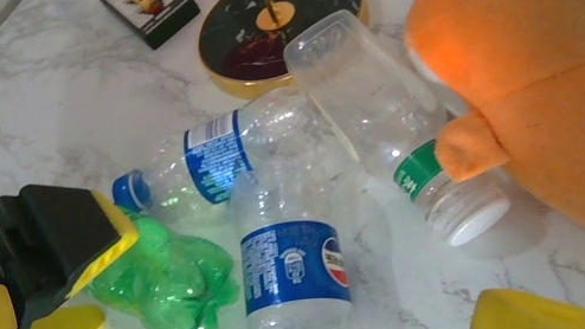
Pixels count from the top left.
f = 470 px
### To drag the orange toy toward the centre of the photo, which way should it be pulled, left or right?
left

### An instruction says 'move ___ from the bottle at pixel [380, 108] to reach the orange toy' in the camera's view. Which word would make it wrong, left or right?
left

### To slide the blue cap at pixel [130, 193] horizontally in the image until it touches the bottle at pixel [380, 108], which way does the blue cap at pixel [130, 193] move, right or left?
right

### Suppose the wrist-camera picture is spun 180 degrees. Of the bottle at pixel [380, 108] or the orange toy, which ends up closer to the image's top?
the bottle

### Viewed in portrait after a clockwise quarter-turn, does the blue cap at pixel [130, 193] lie toward the bottom or top?
top

